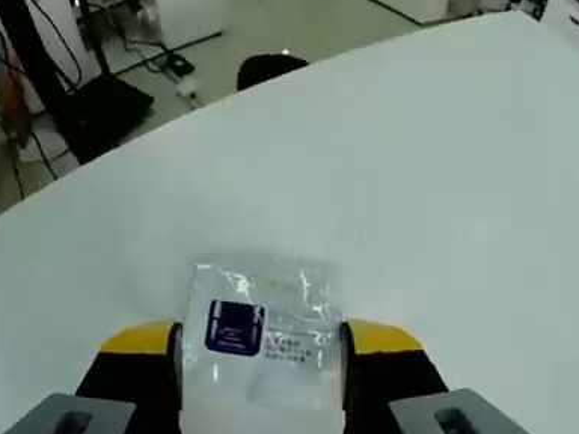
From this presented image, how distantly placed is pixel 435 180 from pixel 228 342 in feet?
0.47

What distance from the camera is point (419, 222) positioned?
0.16 meters

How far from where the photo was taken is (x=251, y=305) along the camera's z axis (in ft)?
0.43

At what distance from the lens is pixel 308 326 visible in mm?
130

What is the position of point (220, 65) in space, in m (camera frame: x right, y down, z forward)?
(-0.338, -0.762, 1.452)

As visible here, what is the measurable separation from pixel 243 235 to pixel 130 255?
5.5 centimetres

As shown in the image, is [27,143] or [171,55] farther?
[171,55]

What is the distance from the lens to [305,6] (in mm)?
1903

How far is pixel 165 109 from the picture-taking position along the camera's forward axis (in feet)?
4.15

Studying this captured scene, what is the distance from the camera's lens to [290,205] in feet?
0.52

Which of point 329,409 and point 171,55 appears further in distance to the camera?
point 171,55

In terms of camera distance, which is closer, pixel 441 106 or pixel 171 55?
pixel 441 106

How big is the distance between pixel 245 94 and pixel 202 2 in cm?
160.5

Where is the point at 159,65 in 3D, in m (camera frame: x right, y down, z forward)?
(-0.671, -0.783, 1.424)

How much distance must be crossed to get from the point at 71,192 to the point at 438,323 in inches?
8.02

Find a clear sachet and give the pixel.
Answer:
(261, 329)

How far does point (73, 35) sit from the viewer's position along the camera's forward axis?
1046mm

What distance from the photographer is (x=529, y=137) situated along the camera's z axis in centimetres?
20.8
